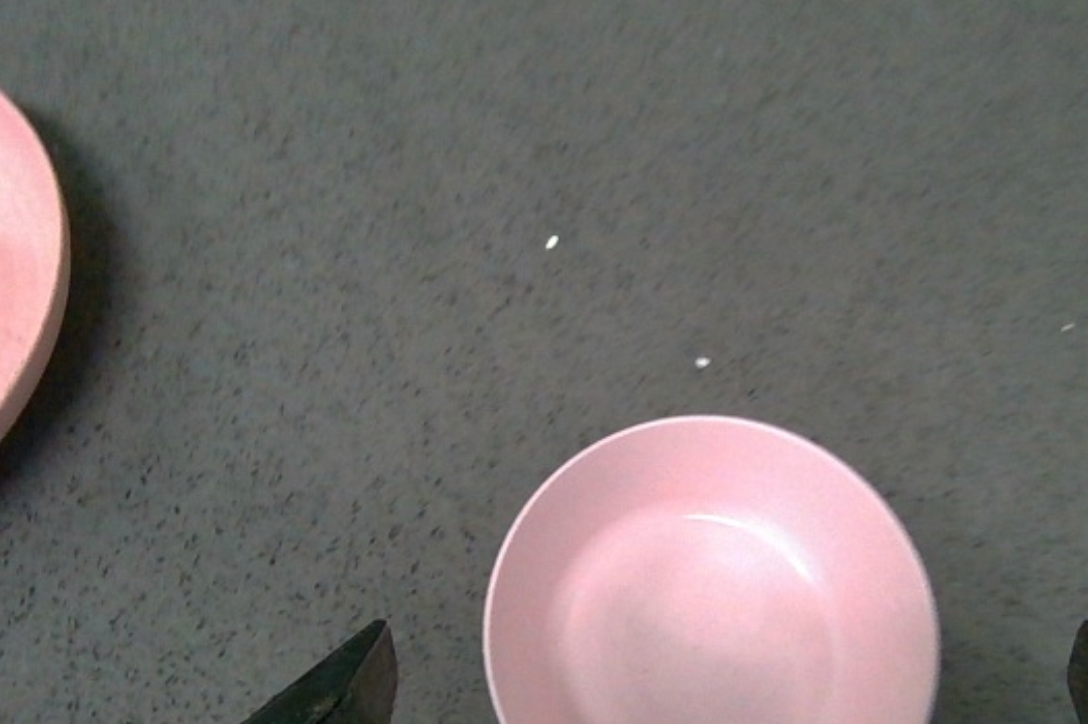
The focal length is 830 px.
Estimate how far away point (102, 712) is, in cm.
24.6
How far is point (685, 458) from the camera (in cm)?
25.1
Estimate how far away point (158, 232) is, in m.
0.313
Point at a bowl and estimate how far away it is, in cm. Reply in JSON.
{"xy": [714, 646], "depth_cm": 25.9}
